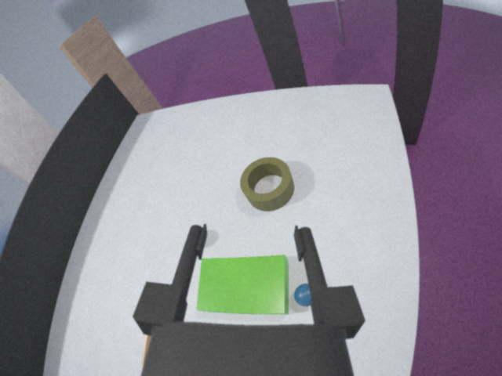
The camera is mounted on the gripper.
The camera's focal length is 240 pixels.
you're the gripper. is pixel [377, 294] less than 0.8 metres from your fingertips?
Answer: yes
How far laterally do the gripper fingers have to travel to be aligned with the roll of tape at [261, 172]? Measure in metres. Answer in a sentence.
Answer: Relative to the jaws, the side-to-side position of the roll of tape is 0.021 metres to the right.
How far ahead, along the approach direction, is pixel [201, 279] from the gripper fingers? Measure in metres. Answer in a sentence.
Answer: Along where the gripper points, the separation between its tips and pixel [201, 279] is 0.177 metres.
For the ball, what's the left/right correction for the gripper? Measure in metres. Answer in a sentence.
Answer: Relative to the jaws, the side-to-side position of the ball is 0.086 metres to the right.
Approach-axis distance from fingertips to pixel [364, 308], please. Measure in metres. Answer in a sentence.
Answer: Pixel [364, 308] lies ahead of the gripper tips, along the gripper axis, by 0.088 metres.
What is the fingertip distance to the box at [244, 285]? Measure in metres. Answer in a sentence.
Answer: From the end effector fingertips to the box it is 0.291 metres.
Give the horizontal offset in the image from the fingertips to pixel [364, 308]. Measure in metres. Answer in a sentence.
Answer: Taken left-right from the claw, pixel [364, 308] is located 0.198 metres to the right.
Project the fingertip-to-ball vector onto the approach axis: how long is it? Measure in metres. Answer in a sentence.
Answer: The ball lies ahead of the gripper tips, along the gripper axis, by 0.112 metres.
